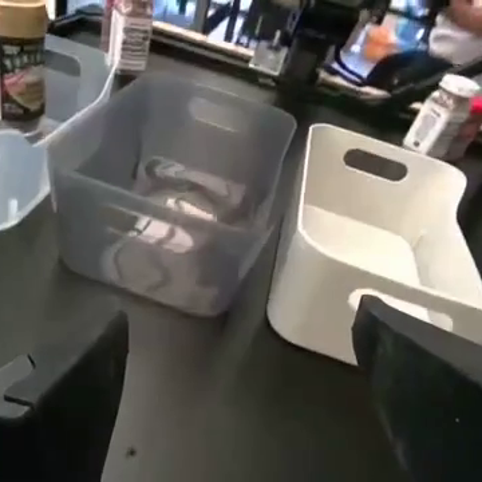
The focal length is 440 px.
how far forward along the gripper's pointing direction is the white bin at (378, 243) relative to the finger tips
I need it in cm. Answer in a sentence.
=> The white bin at (378, 243) lies ahead of the gripper tips, along the gripper axis, by 29.8 cm.
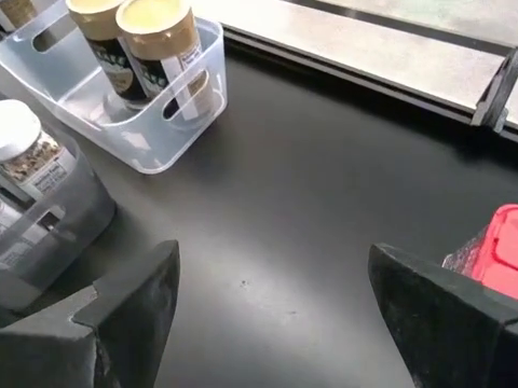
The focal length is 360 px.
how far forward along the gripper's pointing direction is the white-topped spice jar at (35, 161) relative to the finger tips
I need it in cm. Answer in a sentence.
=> The white-topped spice jar at (35, 161) lies ahead of the gripper tips, along the gripper axis, by 14.6 cm.
